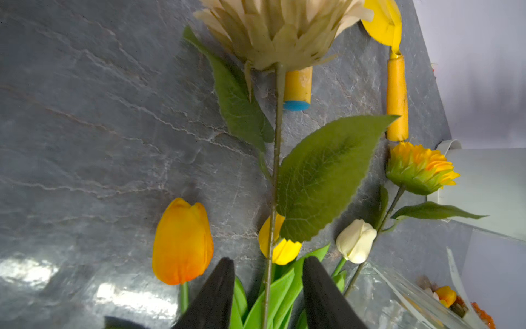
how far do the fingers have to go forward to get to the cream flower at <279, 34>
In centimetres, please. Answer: About 4.2 cm along the axis.
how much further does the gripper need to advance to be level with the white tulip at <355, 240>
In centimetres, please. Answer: That'd be 8.1 cm.
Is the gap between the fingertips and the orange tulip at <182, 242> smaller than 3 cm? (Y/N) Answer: N.
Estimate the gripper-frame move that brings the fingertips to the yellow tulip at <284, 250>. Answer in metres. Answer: The gripper should go 0.015 m to the right, 0.032 m down and 0.035 m forward.
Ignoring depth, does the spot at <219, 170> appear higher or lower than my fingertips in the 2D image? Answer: The spot at <219, 170> is higher in the 2D image.
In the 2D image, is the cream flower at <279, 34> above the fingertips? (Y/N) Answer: Y.
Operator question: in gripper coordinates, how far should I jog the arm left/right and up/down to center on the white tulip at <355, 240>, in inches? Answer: To center the white tulip at <355, 240> on the tool axis, the gripper moves 3.9 in to the right and 2.9 in down.
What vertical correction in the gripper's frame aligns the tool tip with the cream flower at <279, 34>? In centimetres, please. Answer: Move 9.9 cm up.
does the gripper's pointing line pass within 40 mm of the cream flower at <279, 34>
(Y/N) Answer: N.
